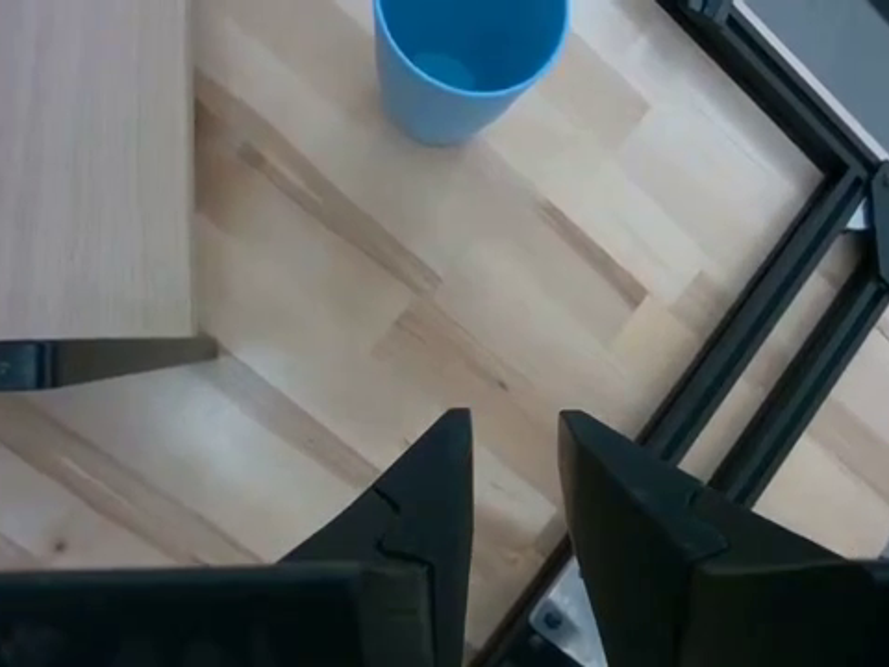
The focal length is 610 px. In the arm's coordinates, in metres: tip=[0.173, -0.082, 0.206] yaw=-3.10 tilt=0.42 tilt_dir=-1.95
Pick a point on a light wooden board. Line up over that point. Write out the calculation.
Light wooden board: at (37, 86)
Going straight down, the gripper lands at: (420, 375)
Gap right in the picture ≈ -0.166 m
Gap up in the picture ≈ 0.124 m
Picture right, in the arm's axes = (cos(yaw), sin(yaw)) = (cos(-3.10), sin(-3.10)) = (-0.999, -0.042)
Picture up, in the arm's axes = (-sin(yaw), cos(yaw)) = (0.042, -0.999)
Move = gap right × picture right + gap up × picture up = -0.166 × (-0.999, -0.042) + 0.124 × (0.042, -0.999) = (0.171, -0.117) m
New position = tip + move = (0.173, -0.082) + (0.171, -0.117) = (0.344, -0.199) m
Length of the move = √(0.171² + (-0.117)²) = 0.207 m
Lined up to begin with (within 0.02 m)? 0.207 ≥ 0.02, so no
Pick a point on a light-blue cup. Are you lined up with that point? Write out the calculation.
Light-blue cup: at (465, 49)
Going straight down, the gripper lands at: (420, 375)
Gap right in the picture ≈ 0.022 m
Gap up in the picture ≈ 0.174 m
Picture right, in the arm's axes = (cos(yaw), sin(yaw)) = (cos(-3.10), sin(-3.10)) = (-0.999, -0.042)
Picture up, in the arm's axes = (-sin(yaw), cos(yaw)) = (0.042, -0.999)
Move = gap right × picture right + gap up × picture up = 0.022 × (-0.999, -0.042) + 0.174 × (0.042, -0.999) = (-0.015, -0.175) m
New position = tip + move = (0.173, -0.082) + (-0.015, -0.175) = (0.158, -0.257) m
Length of the move = √((-0.015)² + (-0.175)²) = 0.176 m
Lined up (within 0.02 m)? 0.176 ≥ 0.02, so no
